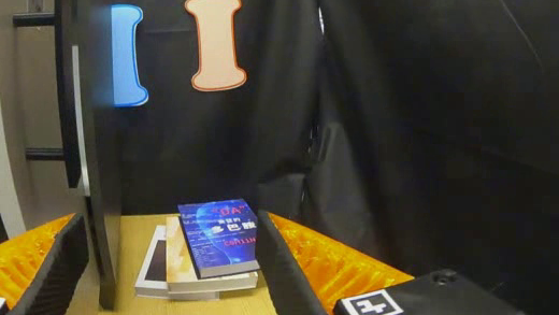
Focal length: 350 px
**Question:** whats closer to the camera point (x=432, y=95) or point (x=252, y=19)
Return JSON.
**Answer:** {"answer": "point (x=432, y=95)"}

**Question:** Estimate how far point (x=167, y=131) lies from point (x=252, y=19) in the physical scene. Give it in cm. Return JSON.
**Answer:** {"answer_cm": 37.4}

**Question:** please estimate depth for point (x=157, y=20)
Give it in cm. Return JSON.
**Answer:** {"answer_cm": 69.6}

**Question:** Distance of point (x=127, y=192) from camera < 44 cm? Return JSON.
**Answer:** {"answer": false}

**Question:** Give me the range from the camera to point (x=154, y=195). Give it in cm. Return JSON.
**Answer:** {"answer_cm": 82.4}

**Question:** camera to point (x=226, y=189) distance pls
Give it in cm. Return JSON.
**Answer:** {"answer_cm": 90.0}

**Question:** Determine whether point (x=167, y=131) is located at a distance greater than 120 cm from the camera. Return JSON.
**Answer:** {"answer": false}

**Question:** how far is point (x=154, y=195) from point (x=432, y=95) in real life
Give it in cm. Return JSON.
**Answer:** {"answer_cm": 67.0}

